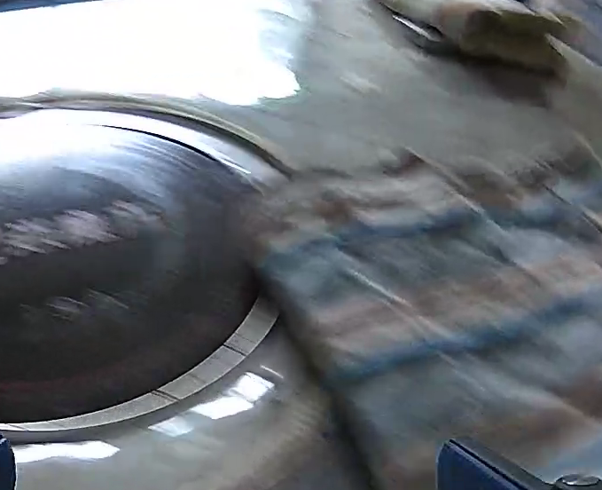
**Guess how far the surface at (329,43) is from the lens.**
approximately 567 mm

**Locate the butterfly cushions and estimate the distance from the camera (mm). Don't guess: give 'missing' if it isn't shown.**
missing

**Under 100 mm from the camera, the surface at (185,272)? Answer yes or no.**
no

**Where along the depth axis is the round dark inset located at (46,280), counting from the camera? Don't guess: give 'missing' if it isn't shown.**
approximately 282 mm

